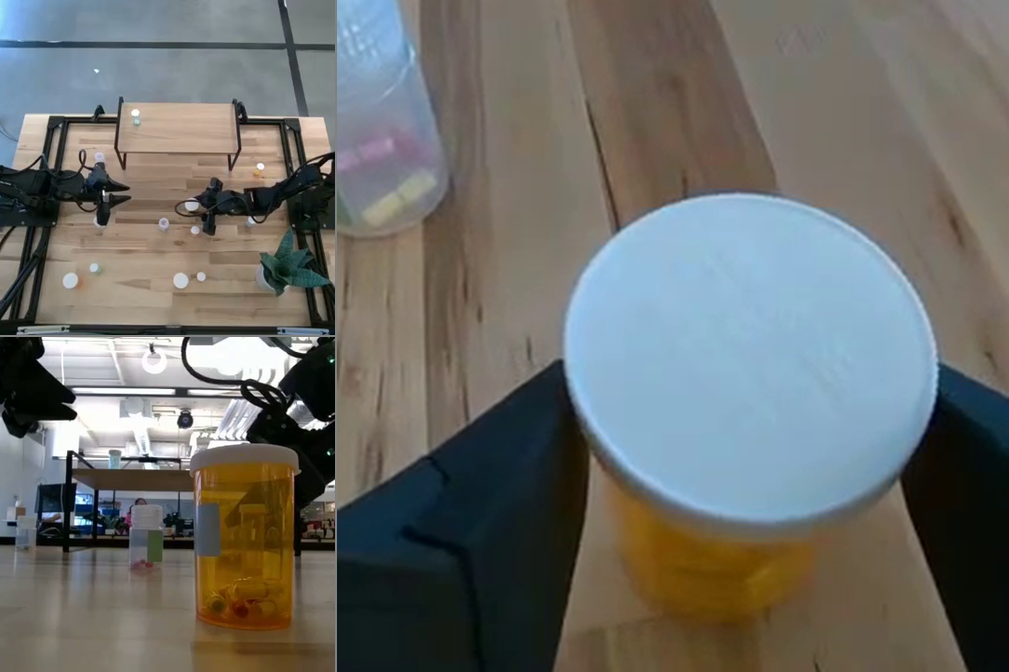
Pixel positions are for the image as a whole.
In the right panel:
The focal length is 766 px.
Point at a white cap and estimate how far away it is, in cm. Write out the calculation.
Pixel: (750, 361)
Opposite edges: (580, 277), (915, 445)
Apparent size = √((915 - 580)² + (445 - 277)²) = 375 px
Actual size ≈ 4.4 cm
Depth = focal length × actual size / apparent size = 766 × 4.4 / 375 = 9.0 cm
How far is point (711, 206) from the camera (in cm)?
10.1
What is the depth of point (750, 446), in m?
0.083
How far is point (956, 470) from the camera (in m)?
0.084
